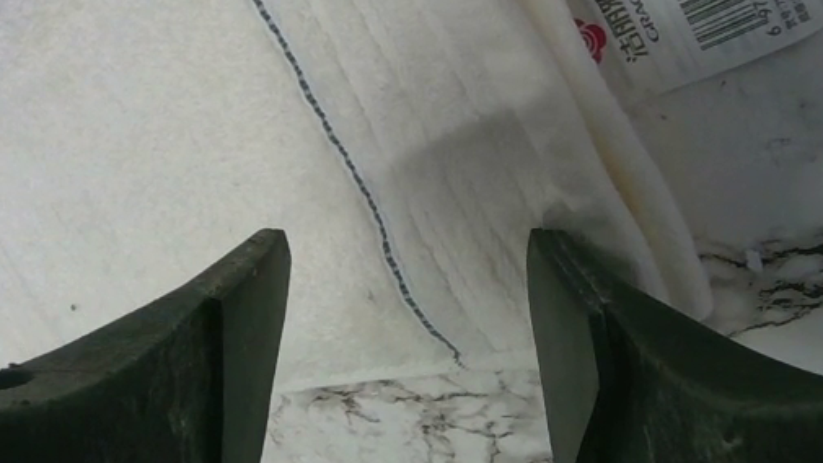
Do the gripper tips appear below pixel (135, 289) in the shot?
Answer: no
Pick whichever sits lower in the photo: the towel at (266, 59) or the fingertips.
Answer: the fingertips
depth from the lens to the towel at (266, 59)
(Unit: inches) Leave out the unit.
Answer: 6.7
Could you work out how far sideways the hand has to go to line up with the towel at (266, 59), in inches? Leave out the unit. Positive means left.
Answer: +1.4
